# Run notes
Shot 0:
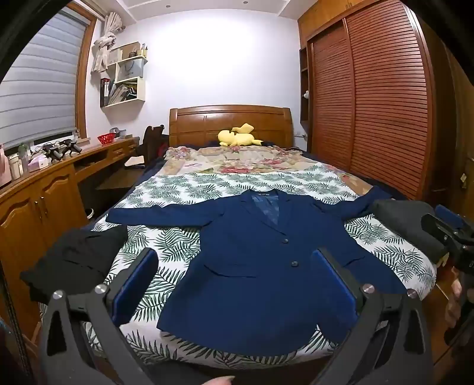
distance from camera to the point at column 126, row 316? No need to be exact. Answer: 6 centimetres.
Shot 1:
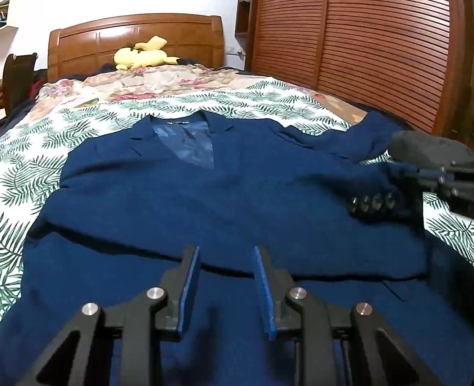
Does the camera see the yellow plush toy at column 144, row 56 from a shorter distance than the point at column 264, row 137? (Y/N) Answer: N.
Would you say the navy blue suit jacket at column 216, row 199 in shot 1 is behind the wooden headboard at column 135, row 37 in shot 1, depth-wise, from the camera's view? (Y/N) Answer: N.
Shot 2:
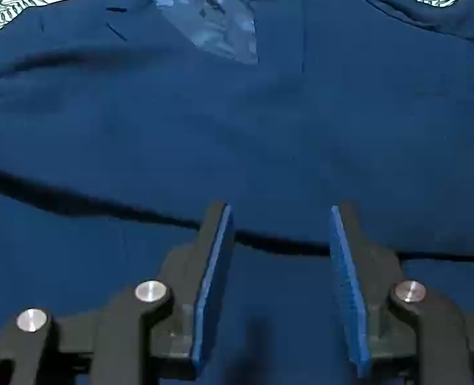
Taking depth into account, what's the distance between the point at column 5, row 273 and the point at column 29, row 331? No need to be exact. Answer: 12 centimetres.
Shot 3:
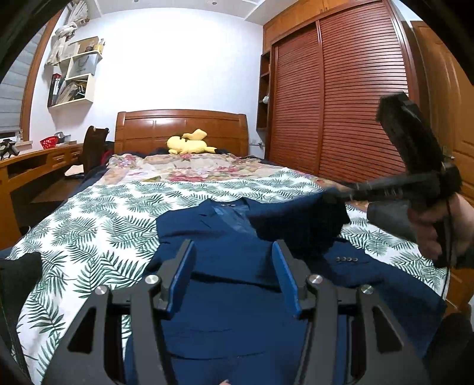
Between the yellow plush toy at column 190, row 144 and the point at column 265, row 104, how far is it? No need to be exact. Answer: 105 centimetres.
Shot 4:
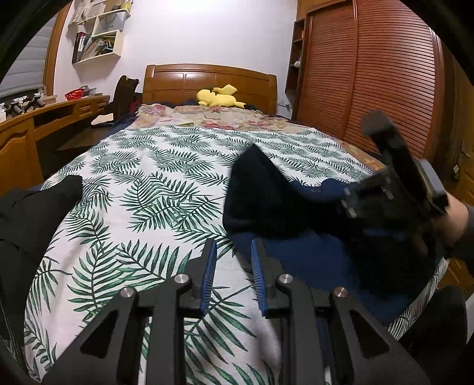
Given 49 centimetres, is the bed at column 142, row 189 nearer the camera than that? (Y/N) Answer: Y.
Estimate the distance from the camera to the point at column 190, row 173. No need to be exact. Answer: 42 centimetres.
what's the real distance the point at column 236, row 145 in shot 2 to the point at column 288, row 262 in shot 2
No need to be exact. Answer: 9 centimetres.
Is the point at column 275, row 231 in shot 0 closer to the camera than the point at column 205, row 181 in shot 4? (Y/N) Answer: N.
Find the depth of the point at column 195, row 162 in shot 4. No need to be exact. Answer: 48 centimetres.
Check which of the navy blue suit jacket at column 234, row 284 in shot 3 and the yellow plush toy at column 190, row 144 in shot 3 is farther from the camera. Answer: The yellow plush toy.
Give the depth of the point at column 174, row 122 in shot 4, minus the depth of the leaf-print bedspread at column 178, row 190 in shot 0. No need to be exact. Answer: 14 centimetres.
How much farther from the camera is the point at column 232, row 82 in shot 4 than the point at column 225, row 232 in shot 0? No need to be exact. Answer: 112 centimetres.
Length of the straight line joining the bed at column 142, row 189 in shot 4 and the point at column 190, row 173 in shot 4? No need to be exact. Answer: 13 centimetres.
